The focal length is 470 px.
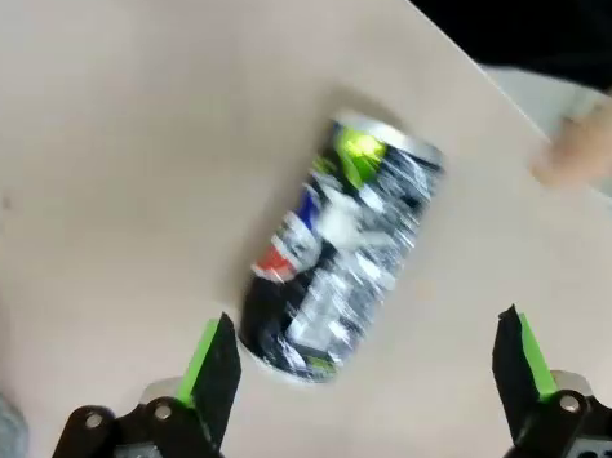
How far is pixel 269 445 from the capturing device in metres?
0.274

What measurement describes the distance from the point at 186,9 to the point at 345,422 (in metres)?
0.255

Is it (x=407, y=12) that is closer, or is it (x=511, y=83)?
(x=407, y=12)

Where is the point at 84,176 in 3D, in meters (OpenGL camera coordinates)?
(-0.095, 0.022, -0.185)

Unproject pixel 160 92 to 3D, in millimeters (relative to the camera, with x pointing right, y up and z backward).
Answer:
(-61, 56, -182)

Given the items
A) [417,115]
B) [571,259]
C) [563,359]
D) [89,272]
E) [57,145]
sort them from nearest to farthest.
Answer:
[57,145] < [89,272] < [417,115] < [571,259] < [563,359]

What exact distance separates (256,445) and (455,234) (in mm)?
178

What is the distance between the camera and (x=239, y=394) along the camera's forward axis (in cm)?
25.2

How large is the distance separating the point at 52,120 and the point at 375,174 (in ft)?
0.444

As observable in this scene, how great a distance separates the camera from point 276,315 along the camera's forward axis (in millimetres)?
193

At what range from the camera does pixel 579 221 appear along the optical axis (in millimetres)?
293

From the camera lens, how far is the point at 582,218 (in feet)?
0.961

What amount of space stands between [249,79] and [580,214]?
9.69 inches

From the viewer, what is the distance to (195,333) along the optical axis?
0.229 meters

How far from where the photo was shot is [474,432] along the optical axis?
343mm

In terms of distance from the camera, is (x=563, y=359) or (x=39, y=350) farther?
(x=563, y=359)

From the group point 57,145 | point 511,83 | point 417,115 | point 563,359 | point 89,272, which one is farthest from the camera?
point 511,83

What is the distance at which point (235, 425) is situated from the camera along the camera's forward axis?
260 millimetres

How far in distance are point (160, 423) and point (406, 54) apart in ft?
0.617

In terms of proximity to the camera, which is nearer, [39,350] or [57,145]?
[57,145]

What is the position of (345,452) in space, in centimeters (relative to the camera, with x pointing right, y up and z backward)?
(2.5, -15.6, -29.9)

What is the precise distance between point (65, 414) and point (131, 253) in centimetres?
10.9

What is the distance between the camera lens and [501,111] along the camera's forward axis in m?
0.238
